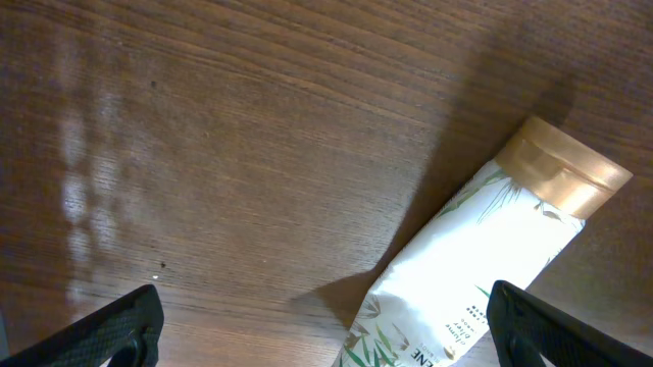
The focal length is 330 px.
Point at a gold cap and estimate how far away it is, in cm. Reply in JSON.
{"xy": [572, 177], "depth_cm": 13.5}
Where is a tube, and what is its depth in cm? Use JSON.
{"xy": [511, 219], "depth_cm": 15.0}
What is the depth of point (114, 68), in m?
0.15
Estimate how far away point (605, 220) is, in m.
0.20
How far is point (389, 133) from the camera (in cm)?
17.2
